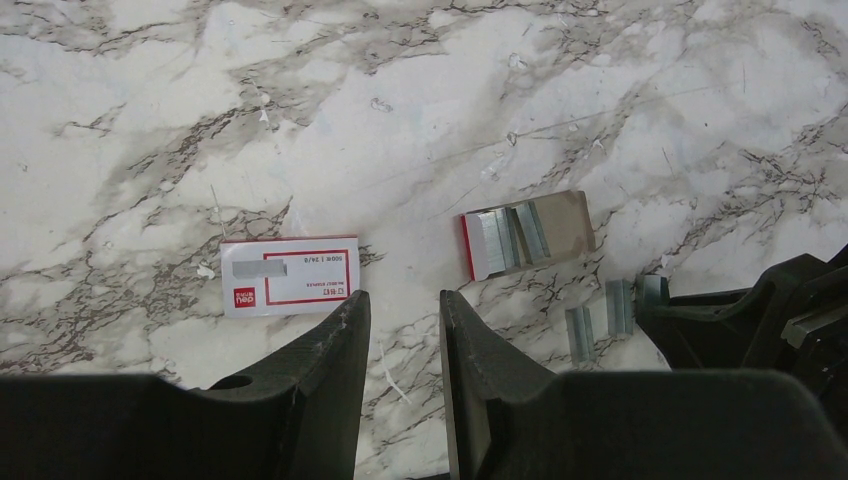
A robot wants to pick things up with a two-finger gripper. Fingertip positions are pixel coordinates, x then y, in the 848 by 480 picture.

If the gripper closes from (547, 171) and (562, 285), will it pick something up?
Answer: Yes

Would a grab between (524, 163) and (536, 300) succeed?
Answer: Yes

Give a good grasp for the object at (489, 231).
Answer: [[518, 180], [535, 287]]

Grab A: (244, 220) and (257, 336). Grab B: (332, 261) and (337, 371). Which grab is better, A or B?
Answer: A

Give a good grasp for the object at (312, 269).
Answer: [[290, 218], [298, 331]]

